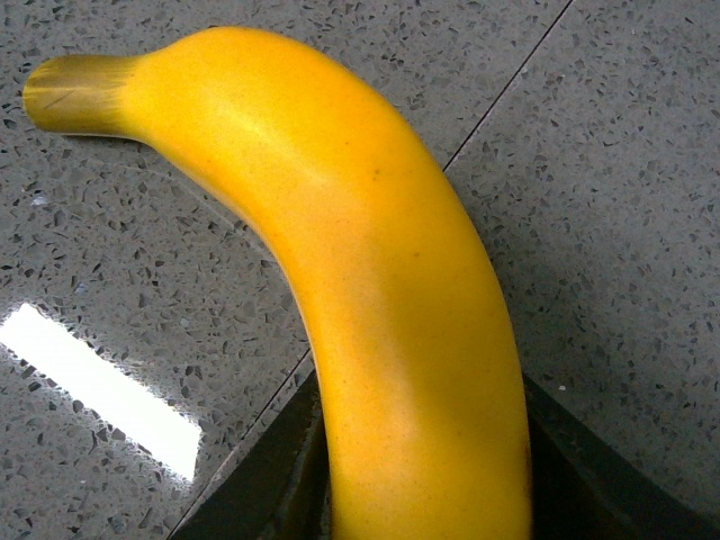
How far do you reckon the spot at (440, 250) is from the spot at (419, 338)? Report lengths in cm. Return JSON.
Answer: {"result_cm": 1.4}
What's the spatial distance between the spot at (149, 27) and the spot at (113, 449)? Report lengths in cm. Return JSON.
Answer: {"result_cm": 10.2}
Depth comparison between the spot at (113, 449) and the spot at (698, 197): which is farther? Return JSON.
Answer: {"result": "spot at (698, 197)"}
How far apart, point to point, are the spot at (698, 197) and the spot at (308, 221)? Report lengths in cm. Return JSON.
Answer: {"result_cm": 11.2}
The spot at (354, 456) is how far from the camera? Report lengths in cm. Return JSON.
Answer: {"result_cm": 6.8}
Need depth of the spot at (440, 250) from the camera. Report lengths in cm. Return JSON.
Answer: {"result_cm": 7.0}
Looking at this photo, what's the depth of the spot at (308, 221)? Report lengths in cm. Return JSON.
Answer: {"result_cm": 7.1}
